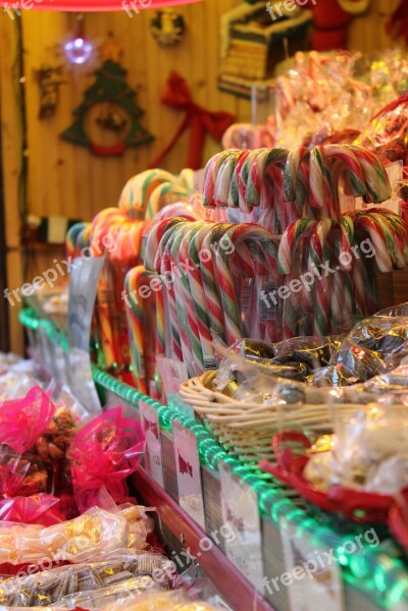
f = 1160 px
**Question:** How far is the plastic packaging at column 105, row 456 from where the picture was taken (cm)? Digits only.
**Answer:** 152.2

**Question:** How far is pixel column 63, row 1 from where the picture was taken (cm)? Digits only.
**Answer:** 176.5

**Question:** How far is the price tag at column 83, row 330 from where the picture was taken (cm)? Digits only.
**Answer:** 188.3

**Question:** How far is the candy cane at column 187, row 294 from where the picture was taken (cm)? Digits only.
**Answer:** 140.8

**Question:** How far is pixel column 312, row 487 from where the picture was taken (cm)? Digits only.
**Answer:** 102.3

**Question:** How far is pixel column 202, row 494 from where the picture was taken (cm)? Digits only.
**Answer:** 127.6

